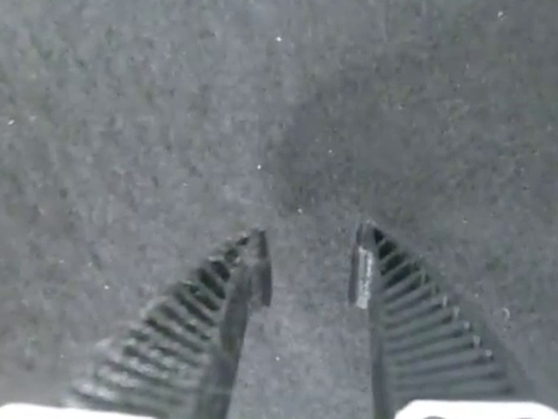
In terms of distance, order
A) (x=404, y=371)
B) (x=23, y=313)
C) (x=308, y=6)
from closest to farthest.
(x=404, y=371) → (x=308, y=6) → (x=23, y=313)

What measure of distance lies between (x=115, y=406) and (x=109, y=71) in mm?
81

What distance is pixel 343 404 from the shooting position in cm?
14.9

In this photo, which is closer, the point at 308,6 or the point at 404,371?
the point at 404,371

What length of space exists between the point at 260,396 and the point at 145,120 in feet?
0.254

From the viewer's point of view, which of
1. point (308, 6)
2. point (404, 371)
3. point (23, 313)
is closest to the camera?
point (404, 371)

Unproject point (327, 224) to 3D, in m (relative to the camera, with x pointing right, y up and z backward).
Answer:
(0.012, -0.004, -0.137)

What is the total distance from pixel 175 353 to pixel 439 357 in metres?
0.043

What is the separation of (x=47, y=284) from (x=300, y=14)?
0.312 ft

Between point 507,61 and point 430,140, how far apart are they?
0.080ft

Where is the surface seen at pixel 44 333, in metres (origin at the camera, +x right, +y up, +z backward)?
(-0.062, -0.033, -0.154)

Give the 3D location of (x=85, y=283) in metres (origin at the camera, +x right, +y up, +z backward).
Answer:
(-0.050, -0.019, -0.149)

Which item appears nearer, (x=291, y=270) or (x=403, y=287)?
(x=403, y=287)

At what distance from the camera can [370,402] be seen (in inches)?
5.79

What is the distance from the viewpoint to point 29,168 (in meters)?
0.143

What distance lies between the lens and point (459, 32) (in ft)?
0.402

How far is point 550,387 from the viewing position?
140 mm

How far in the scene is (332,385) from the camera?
148mm

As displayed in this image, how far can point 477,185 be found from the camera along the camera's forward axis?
5.14 inches

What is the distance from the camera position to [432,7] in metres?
0.122

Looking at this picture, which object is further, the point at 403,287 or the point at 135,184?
the point at 135,184

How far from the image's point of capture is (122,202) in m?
0.142

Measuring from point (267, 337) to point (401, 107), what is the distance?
0.223 ft
